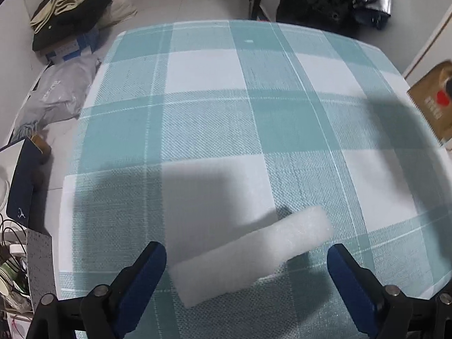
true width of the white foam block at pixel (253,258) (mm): 22
